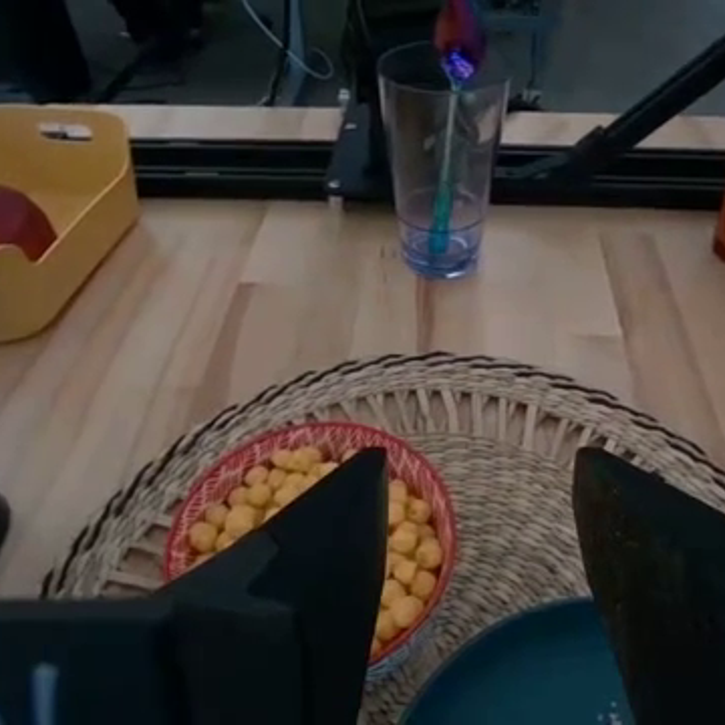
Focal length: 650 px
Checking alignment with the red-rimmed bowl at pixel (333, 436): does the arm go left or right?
left
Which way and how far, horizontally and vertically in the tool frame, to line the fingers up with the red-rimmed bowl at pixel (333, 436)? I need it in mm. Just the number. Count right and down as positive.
[-58, 80]
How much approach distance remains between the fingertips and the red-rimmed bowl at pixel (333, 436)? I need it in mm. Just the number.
182
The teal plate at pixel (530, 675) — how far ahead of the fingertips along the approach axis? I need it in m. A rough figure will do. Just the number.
0.11
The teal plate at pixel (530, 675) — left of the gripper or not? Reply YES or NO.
NO.
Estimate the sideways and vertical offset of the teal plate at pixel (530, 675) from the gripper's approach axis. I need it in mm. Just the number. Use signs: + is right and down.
[29, 153]
